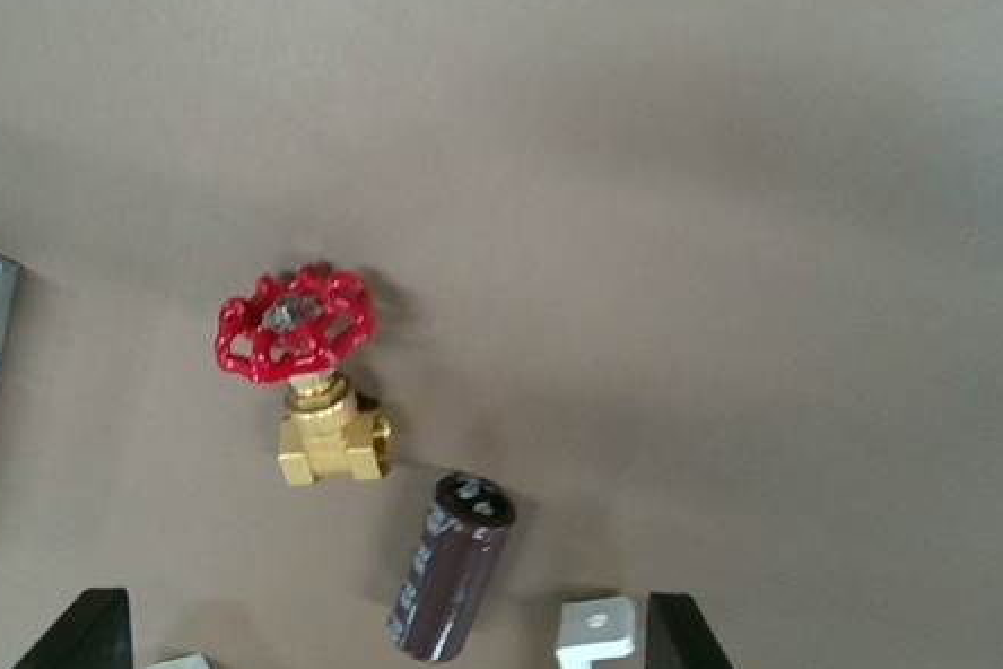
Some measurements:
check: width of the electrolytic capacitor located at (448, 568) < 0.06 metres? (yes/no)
yes
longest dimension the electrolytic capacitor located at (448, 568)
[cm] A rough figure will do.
7
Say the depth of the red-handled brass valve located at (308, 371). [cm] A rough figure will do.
26
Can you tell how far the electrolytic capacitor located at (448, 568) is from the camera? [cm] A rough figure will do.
29
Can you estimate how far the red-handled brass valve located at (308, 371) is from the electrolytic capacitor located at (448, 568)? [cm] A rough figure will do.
9
